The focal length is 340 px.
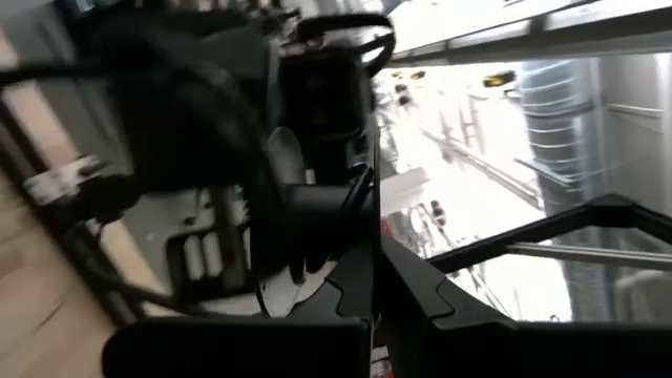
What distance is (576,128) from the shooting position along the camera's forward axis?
2.226m

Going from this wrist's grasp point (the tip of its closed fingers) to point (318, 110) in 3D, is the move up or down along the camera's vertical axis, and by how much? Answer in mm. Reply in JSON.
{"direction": "up", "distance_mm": 61}

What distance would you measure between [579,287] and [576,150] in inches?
43.13

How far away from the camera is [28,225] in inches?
23.71

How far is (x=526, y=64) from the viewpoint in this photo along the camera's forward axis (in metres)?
2.290

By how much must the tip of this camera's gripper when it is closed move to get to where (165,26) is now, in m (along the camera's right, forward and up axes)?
(-0.071, 0.009, 0.077)

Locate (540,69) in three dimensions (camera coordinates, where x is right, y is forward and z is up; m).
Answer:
(1.325, 2.207, 0.799)

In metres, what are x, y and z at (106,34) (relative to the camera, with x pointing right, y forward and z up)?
(-0.080, 0.115, 0.054)

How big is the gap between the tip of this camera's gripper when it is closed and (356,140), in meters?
0.080

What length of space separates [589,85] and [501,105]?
125.0cm

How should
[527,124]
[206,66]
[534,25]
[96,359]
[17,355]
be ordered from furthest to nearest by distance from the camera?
[527,124], [534,25], [96,359], [17,355], [206,66]

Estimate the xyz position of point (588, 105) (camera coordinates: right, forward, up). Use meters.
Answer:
(1.616, 2.170, 0.557)

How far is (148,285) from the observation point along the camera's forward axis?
0.815 meters

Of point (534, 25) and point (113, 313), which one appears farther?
point (534, 25)

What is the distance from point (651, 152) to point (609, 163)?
0.266m

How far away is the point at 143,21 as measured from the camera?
118mm

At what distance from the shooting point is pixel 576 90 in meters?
2.146

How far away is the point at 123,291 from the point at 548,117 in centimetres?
256.0

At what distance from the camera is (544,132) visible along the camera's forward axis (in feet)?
7.743

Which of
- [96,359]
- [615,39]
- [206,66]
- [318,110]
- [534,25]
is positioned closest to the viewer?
[206,66]

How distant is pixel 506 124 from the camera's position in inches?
131.67

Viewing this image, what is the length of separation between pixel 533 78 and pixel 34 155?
2597 mm

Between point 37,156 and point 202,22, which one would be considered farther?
point 37,156

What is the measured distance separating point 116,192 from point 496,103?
354.9 cm

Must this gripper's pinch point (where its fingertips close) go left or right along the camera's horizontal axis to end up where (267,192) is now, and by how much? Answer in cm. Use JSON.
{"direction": "left", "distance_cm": 3.6}

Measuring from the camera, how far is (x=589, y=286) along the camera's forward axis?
256.6cm

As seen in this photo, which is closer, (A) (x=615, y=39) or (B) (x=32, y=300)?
(B) (x=32, y=300)
